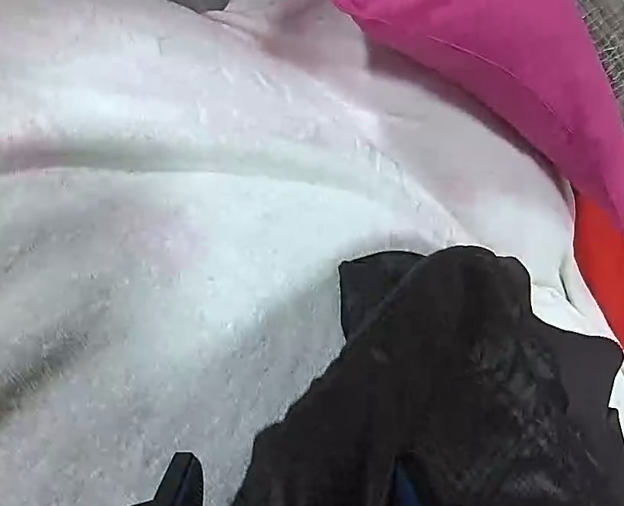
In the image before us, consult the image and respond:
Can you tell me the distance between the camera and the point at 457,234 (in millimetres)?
354

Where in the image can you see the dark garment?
(437, 468)

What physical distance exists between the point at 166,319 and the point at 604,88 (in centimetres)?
42.0

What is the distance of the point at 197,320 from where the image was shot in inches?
6.14

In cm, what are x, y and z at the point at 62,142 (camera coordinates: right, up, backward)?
(-9.5, 4.7, -16.0)

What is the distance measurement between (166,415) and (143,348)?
22 mm

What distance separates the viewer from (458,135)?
41.7cm

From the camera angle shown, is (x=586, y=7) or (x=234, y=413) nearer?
(x=234, y=413)

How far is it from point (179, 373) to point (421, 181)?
0.918ft

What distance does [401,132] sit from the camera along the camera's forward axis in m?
0.412

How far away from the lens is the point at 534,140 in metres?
0.423

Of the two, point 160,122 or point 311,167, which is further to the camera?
point 311,167

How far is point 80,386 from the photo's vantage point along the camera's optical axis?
0.118 meters

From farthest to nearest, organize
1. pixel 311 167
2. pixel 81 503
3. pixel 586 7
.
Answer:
pixel 586 7 > pixel 311 167 > pixel 81 503

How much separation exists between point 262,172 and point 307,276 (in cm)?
5.7

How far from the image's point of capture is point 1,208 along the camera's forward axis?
131mm

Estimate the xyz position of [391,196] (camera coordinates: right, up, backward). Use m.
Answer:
(0.051, 0.038, -0.300)

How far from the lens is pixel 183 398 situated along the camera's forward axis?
13.7cm
